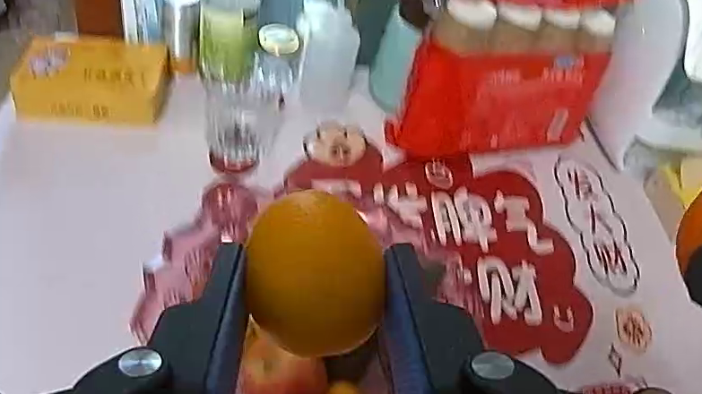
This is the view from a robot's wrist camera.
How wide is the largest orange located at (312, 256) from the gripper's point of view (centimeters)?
3.0
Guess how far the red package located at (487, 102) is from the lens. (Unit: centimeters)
60.7
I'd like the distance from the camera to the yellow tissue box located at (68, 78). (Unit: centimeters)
59.9
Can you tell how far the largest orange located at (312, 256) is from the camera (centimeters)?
11.1
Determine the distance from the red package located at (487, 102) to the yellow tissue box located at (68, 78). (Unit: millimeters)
483
